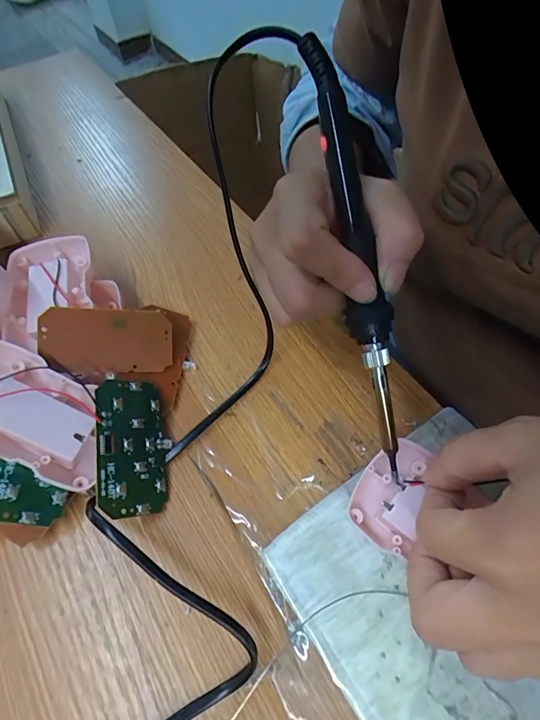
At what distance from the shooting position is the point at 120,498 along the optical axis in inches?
8.16

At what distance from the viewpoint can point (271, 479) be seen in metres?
0.228

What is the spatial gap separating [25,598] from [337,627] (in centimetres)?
15.5

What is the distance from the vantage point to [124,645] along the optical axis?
19.0 cm

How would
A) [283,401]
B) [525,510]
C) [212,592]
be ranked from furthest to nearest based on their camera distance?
[283,401] → [212,592] → [525,510]

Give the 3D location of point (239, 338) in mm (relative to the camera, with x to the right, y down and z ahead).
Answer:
(-21, -15, 282)

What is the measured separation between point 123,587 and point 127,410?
0.296ft

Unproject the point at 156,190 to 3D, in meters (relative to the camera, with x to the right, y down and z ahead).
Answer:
(-0.104, -0.156, 0.368)

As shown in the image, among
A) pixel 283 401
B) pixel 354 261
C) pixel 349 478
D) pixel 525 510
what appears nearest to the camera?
pixel 525 510

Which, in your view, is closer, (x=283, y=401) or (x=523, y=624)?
(x=523, y=624)

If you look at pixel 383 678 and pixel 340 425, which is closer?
pixel 383 678

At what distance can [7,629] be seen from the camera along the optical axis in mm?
196

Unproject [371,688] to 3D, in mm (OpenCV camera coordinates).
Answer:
(44, 141, 173)

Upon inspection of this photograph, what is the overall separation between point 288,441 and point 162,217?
233 millimetres

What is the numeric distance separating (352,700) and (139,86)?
108.3 cm

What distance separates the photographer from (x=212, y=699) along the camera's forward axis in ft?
0.578

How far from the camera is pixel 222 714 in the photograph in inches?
6.87

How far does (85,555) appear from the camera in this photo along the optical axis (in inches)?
8.34

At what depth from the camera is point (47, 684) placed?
18.4 cm

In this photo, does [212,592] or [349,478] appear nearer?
[212,592]

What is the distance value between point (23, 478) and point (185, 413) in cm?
9.1

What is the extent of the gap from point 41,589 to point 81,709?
56 millimetres

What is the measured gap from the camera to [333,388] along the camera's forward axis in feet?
0.846
